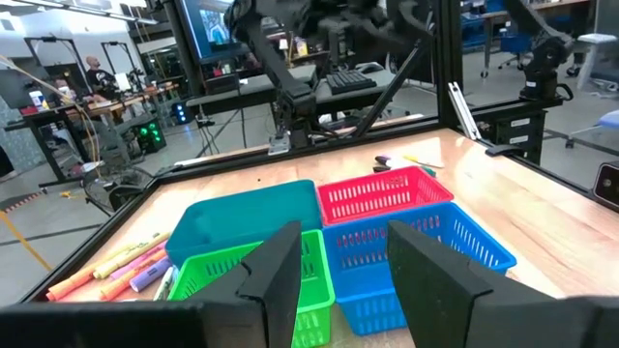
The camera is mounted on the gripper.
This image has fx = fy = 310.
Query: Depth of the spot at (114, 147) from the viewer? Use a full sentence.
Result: The spot at (114, 147) sits 352.1cm from the camera.
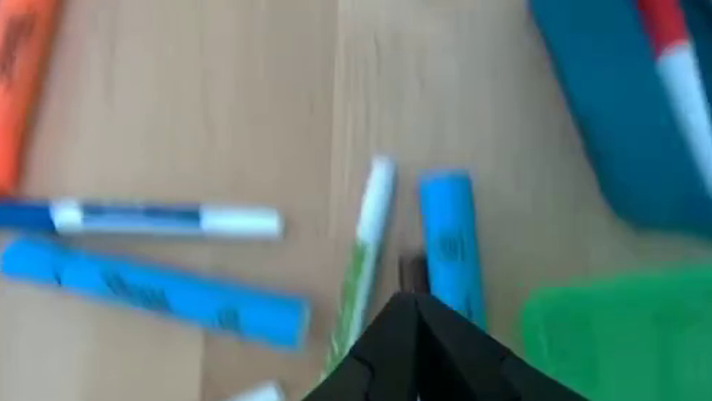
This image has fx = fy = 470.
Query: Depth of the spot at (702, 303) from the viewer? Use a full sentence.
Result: The spot at (702, 303) sits 14.7cm from the camera.
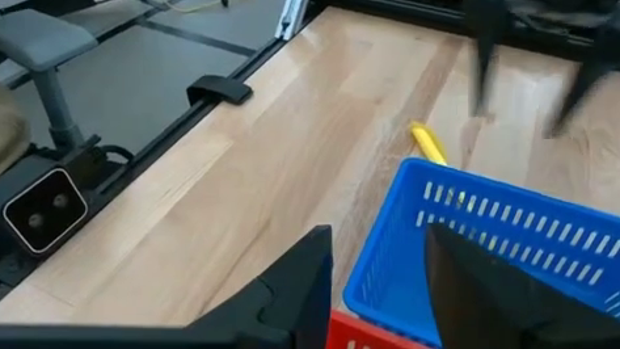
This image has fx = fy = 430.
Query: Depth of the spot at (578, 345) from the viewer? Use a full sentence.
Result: The spot at (578, 345) sits 4.7cm from the camera.
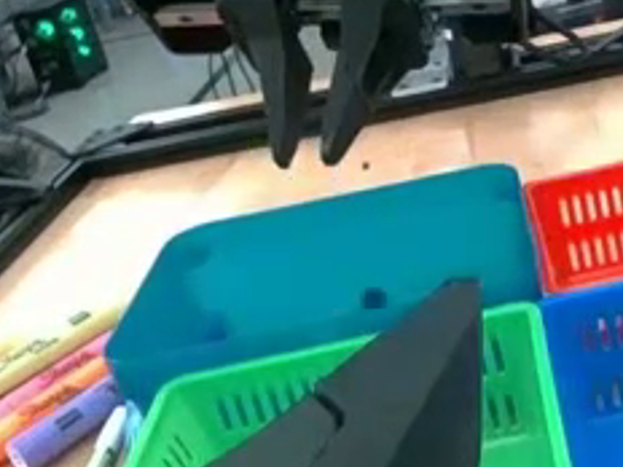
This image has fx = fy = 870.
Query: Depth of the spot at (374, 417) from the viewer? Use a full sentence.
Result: The spot at (374, 417) sits 7.2cm from the camera.
